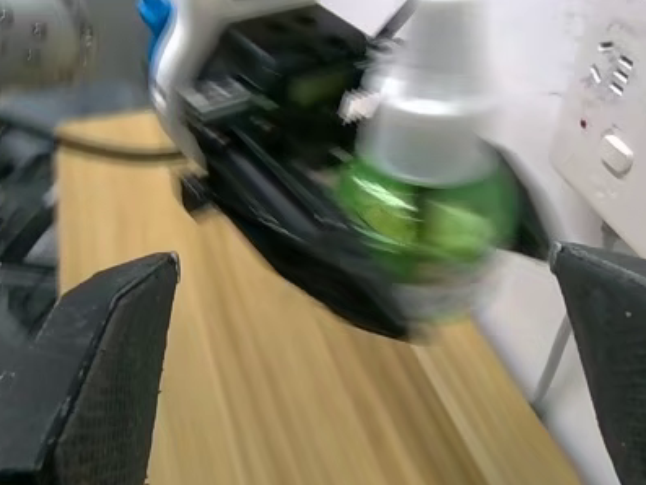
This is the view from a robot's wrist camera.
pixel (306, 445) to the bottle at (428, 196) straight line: 0.292 meters
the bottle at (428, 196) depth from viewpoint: 0.143 meters
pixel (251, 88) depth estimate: 0.186 meters
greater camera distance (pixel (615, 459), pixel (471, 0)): pixel (471, 0)
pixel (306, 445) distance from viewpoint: 0.400 meters
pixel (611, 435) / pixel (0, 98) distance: 0.272 meters
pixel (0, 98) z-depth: 0.272 meters
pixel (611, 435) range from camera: 0.089 meters
